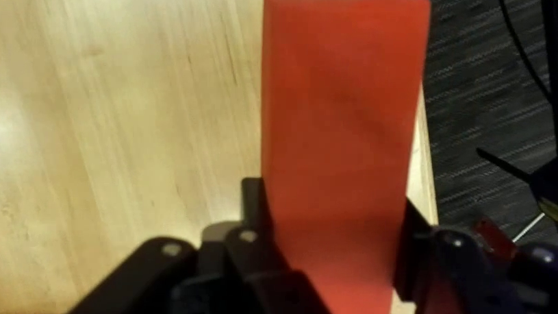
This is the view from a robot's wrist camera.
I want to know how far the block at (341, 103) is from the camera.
About 0.129 metres.
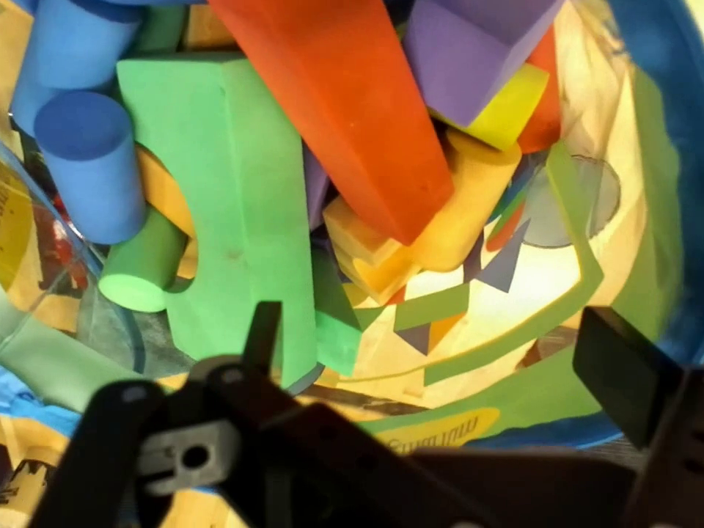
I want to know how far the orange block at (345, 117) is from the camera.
About 0.200 metres.
